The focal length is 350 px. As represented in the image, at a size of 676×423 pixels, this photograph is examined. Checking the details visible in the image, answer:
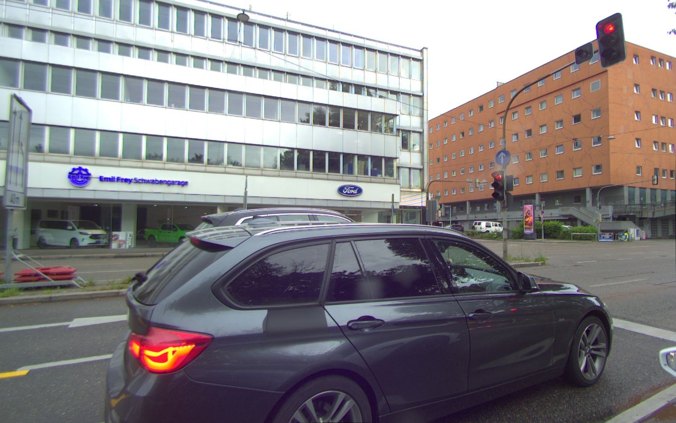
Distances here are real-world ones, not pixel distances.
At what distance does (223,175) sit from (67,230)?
1081 centimetres

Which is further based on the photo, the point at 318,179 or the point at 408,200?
the point at 408,200

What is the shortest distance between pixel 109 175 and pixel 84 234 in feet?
15.9

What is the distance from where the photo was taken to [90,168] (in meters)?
20.9

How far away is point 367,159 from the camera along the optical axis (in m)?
28.2

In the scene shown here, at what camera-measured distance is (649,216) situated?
52847 millimetres

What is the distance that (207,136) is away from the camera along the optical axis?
23459 millimetres

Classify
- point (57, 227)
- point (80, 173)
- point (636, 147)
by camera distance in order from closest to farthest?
point (80, 173) < point (57, 227) < point (636, 147)

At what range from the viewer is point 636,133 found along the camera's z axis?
51999 millimetres

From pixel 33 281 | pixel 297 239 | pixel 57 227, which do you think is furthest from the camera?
pixel 57 227

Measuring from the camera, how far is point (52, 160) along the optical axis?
66.5 feet

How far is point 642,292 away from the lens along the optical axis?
736 centimetres

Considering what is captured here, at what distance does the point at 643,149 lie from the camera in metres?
52.5

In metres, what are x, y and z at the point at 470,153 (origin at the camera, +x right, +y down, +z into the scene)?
(27.68, -12.44, 73.96)

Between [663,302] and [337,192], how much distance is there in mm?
21549

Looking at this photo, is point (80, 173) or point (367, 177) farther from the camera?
point (367, 177)

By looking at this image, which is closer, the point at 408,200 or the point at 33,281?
the point at 33,281

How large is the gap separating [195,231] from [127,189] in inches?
910

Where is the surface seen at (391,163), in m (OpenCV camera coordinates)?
(4.27, -4.09, 29.03)

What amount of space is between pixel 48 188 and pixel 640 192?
230 ft

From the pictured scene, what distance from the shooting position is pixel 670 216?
55.0 m

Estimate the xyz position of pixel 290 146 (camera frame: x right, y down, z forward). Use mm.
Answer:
(-4039, -5246, 28248)

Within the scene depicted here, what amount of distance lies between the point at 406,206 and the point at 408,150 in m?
5.30
